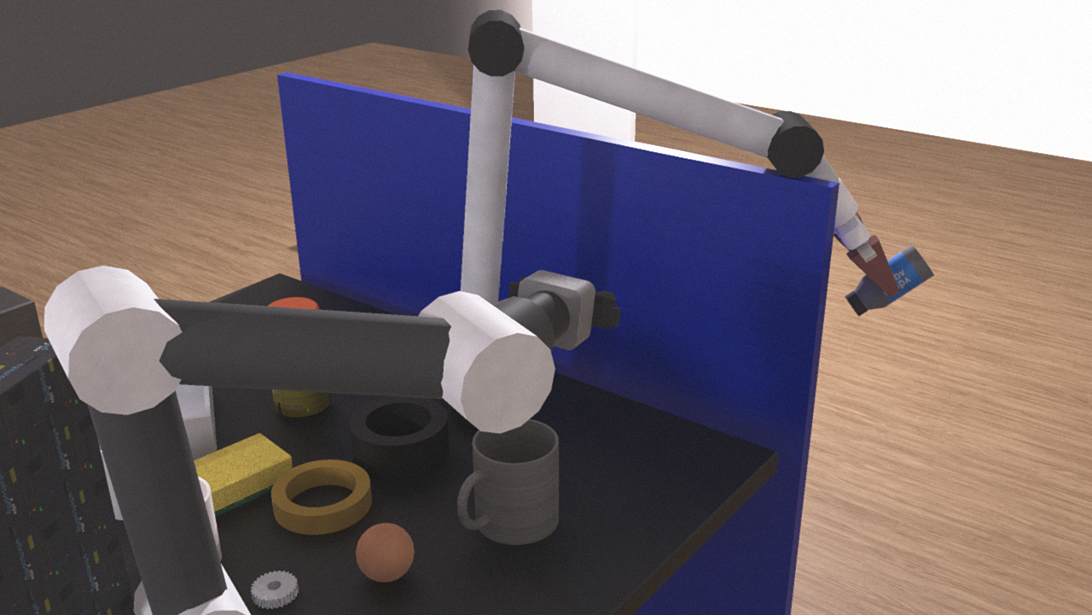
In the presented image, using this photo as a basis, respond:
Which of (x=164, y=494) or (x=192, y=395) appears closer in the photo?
(x=164, y=494)

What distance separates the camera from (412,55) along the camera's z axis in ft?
22.374

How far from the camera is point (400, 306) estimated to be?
5.496 ft

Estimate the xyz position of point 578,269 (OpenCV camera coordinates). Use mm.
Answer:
(44, -50, 1421)

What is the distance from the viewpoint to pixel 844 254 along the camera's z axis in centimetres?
376.6

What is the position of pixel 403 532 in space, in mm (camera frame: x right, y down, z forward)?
(-139, 221, 1049)

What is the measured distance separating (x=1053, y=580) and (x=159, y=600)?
194.3 centimetres

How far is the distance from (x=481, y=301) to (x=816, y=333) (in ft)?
1.837

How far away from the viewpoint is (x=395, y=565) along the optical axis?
1.029 meters

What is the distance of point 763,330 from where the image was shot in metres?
1.274

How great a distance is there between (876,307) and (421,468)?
1.895 ft

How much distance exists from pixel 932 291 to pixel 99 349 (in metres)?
3.181

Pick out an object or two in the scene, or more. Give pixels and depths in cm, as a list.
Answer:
- mug (514, 488): 107.7 cm
- sponge (242, 471): 117.2 cm

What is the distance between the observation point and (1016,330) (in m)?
3.223

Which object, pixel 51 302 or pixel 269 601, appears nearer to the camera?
pixel 51 302

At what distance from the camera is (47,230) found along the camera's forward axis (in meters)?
4.060

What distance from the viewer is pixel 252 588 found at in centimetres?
103.4

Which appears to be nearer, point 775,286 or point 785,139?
point 785,139
